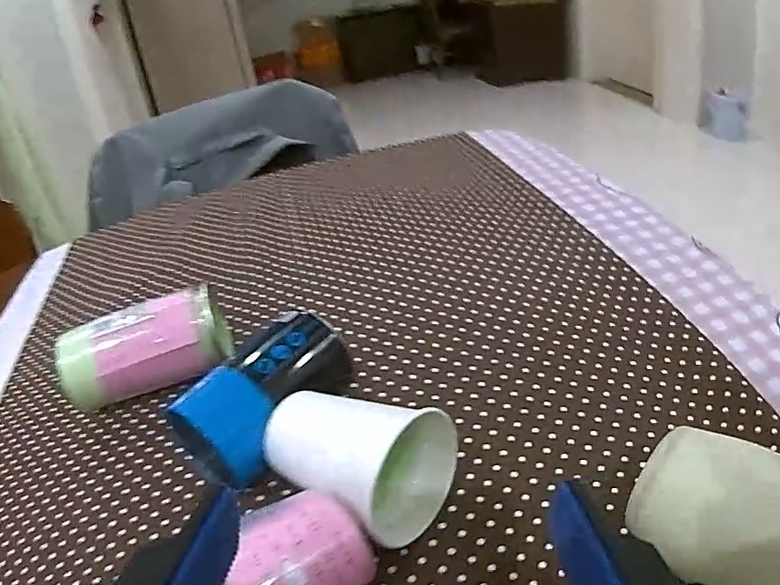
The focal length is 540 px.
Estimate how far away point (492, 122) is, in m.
2.874
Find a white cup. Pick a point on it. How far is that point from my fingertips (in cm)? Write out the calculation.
Where the fingertips would meet: pixel (388, 495), depth ≈ 13.1 cm
White cup: pixel (365, 463), depth ≈ 24.4 cm
Ahead = object depth − fingertip depth = 24.4 − 13.1 = 11.3 cm
Right of the fingertips ≈ -1.0 cm
Down from the fingertips ≈ 1.5 cm
Distance = √(ahead² + right² + down²) = √(11.3² + (-1.0)² + 1.5²) = 11.4 cm
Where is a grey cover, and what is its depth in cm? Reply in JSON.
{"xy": [211, 142], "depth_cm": 89.0}
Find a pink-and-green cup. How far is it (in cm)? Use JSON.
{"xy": [141, 349], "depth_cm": 36.1}
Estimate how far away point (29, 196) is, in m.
1.885
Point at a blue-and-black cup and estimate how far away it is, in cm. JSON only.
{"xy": [260, 402], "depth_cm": 29.5}
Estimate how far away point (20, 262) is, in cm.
78.5
